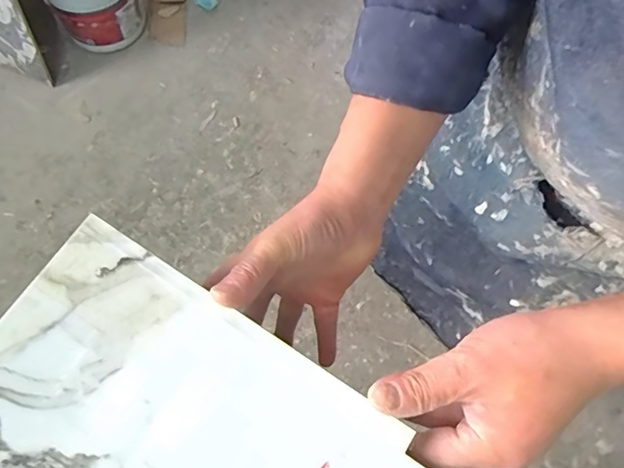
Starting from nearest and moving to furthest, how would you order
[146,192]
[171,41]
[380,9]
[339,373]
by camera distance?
1. [380,9]
2. [339,373]
3. [146,192]
4. [171,41]

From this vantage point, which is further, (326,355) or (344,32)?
(344,32)

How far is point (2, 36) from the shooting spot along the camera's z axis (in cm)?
129.4

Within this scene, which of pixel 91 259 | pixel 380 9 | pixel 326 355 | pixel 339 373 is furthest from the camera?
pixel 339 373

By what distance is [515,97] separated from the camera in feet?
1.283

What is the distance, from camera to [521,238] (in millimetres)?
520

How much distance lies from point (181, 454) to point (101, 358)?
72 millimetres

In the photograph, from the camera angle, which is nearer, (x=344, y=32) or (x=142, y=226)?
(x=142, y=226)

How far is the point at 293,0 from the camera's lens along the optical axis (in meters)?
1.514

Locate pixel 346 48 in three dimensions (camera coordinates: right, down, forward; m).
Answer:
(0.100, -0.541, 1.456)

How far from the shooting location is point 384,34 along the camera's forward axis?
340 mm

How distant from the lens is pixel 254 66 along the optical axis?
144.5 cm

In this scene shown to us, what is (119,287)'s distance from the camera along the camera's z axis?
29.3cm

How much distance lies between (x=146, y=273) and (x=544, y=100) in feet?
0.928

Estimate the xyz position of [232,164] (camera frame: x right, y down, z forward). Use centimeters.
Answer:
(-21.7, -18.8, 133.0)

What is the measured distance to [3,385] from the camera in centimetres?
27.2

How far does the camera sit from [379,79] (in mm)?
338

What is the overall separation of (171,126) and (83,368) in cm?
118.8

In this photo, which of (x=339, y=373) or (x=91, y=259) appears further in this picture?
(x=339, y=373)

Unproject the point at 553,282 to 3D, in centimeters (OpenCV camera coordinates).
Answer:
(28.5, 5.8, 59.1)

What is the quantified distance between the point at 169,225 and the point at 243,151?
0.288m

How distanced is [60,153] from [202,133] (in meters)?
0.394

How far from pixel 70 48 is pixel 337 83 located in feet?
2.720
